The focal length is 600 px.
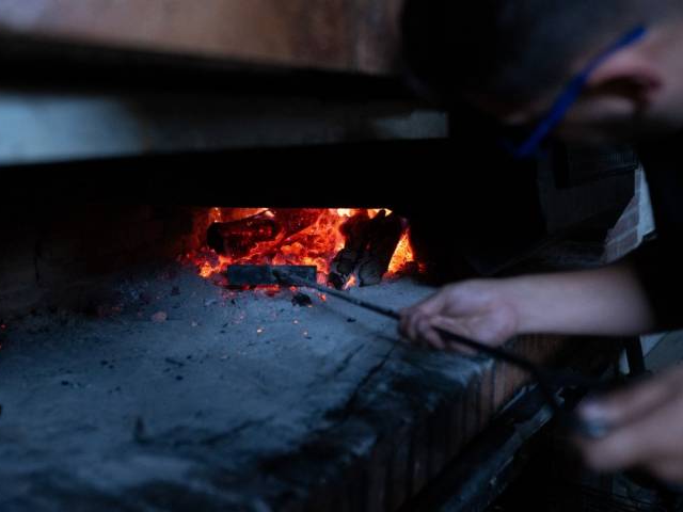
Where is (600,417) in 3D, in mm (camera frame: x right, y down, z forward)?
(287, 179, 673)

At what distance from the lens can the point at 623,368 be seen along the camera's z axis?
9.58 ft

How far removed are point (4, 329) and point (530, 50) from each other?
4.30ft

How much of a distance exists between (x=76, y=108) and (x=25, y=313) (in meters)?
1.03

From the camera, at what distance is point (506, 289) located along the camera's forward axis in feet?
3.54

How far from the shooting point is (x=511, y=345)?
1372mm

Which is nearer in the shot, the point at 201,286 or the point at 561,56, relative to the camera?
the point at 561,56

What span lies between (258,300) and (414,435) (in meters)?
0.68

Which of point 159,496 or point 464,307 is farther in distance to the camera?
point 464,307

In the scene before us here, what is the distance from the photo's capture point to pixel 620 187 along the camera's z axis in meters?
2.03

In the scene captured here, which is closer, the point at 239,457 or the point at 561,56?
the point at 561,56

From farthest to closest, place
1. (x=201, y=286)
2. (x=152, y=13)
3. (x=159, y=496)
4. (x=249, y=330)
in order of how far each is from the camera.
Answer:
(x=201, y=286) → (x=249, y=330) → (x=159, y=496) → (x=152, y=13)

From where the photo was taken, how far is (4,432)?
3.17ft

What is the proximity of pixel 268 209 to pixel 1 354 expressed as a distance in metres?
0.94

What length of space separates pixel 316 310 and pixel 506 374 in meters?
0.48

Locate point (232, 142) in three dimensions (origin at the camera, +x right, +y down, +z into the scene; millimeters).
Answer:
(-142, -148, 783)

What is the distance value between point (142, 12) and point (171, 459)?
2.09 feet

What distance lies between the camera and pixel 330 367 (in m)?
1.21

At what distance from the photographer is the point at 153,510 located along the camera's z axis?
0.77 m

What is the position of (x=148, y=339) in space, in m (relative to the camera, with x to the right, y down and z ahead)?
(-0.44, 0.19, 1.36)

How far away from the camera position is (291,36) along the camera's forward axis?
2.04 ft

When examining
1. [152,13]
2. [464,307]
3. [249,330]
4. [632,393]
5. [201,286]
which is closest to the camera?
[152,13]

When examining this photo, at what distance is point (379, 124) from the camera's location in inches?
40.3
